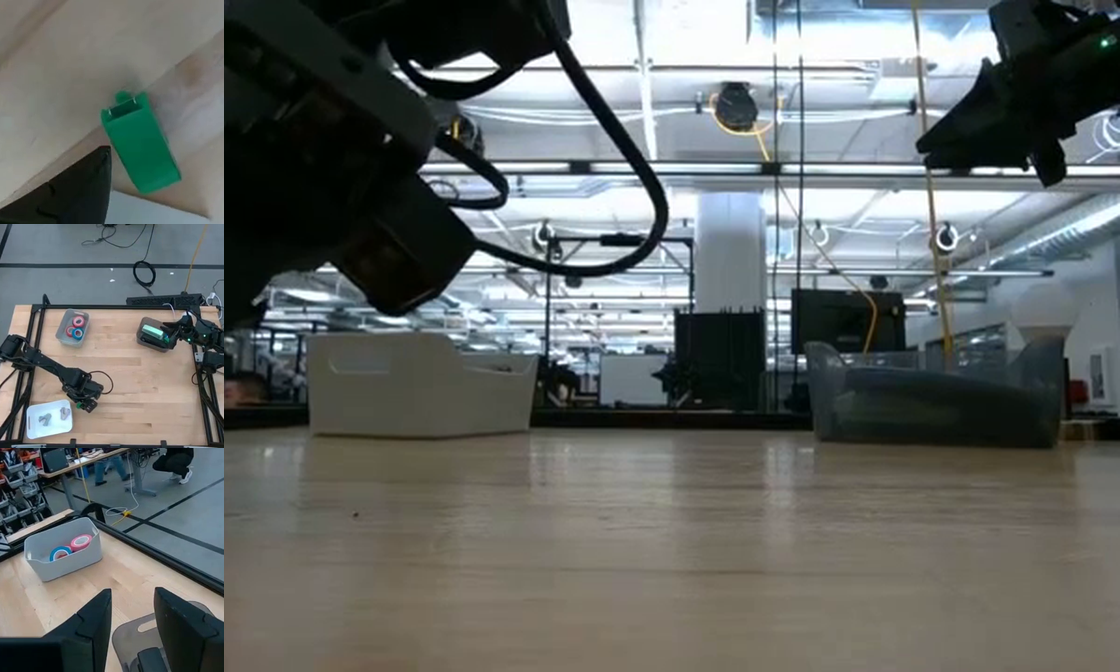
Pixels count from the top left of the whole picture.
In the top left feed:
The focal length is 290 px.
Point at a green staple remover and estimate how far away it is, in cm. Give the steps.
Position in the image: (141, 145)
Edges: (117, 93), (159, 189)
Size in pixels = √((159 − 117)² + (189 − 93)²) = 105 px
True size ≈ 4.2 cm
Distance = focal length × true size ÷ size in pixels = 290 × 4.2 ÷ 105 = 11.6 cm
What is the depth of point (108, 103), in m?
0.111
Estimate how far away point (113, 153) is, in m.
0.131
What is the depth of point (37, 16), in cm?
8.5
